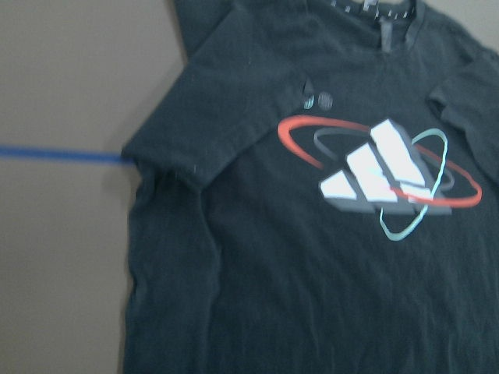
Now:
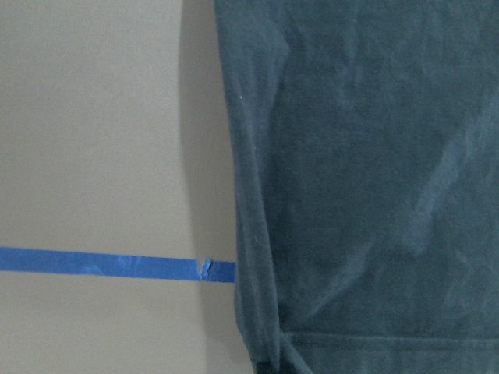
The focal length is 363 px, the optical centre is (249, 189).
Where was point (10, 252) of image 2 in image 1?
out of view
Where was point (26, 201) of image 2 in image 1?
out of view
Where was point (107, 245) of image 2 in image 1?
out of view
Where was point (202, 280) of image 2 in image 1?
out of view
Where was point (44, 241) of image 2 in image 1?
out of view
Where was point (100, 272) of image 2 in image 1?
out of view
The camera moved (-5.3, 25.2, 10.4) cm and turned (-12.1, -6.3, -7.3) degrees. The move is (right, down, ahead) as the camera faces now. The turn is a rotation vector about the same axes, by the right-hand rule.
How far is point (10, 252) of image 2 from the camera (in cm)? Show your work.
Match in image 1: out of view, so can't triangulate
Estimated depth ≈ 15.5 cm
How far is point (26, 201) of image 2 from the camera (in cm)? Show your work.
Match in image 1: out of view, so can't triangulate
Estimated depth ≈ 15.8 cm
